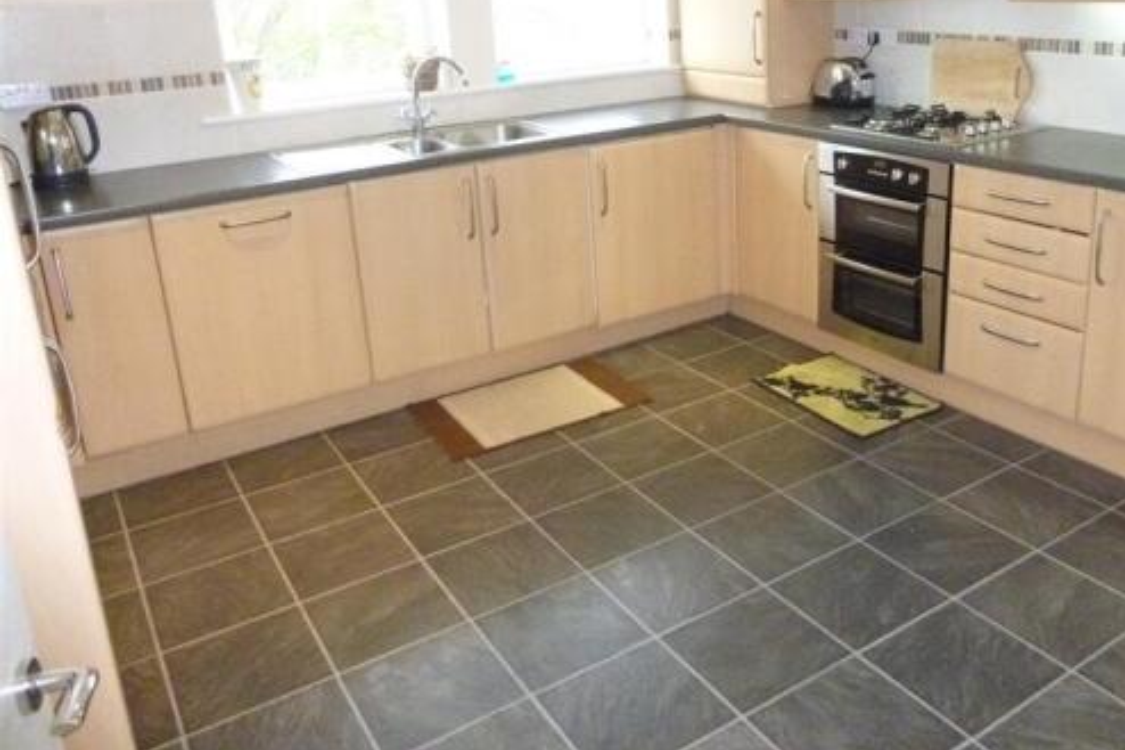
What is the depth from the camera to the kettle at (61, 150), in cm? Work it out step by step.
Edge pixels: (62, 103), (62, 185)
Actual size across the view: about 26.5 cm
Size in pixels = 185 - 103 = 82 px
Focal length: about 960 px
Depth = focal length * actual size / size in pixels = 960 * 26.5 / 82 = 310.2 cm
